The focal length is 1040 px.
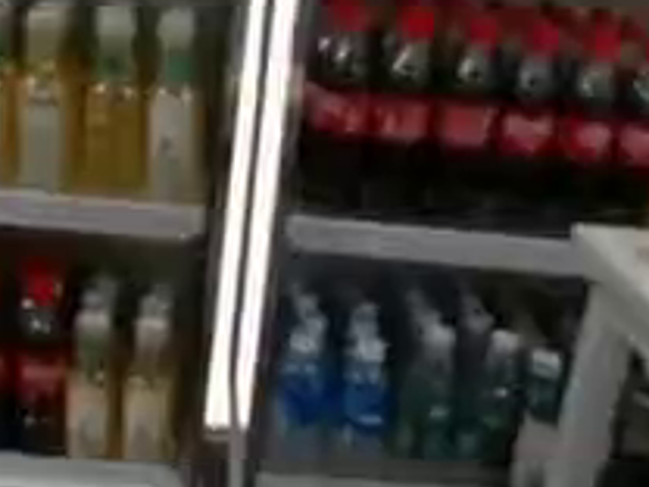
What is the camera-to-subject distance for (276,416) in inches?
48.97

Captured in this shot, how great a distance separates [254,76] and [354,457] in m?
0.506

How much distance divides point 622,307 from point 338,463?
17.13 inches

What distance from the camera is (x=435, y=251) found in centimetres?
122.3

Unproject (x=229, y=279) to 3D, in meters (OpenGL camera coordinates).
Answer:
(-0.104, -0.040, -1.104)

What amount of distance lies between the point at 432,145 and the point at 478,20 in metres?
0.151

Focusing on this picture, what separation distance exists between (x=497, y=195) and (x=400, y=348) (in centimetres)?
22.2

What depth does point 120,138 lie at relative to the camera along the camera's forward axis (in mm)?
1169

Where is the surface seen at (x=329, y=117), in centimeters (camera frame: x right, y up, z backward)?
(0.2, 13.8, -117.9)

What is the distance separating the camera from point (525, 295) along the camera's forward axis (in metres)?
1.439

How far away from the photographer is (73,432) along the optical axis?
123.2 centimetres

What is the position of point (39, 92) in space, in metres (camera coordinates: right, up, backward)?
(-0.318, 0.166, -1.142)

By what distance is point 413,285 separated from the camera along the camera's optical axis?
1414 millimetres

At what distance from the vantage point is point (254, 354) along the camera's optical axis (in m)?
1.130

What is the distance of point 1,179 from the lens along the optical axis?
116.6 centimetres

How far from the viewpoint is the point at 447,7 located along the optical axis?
4.236ft
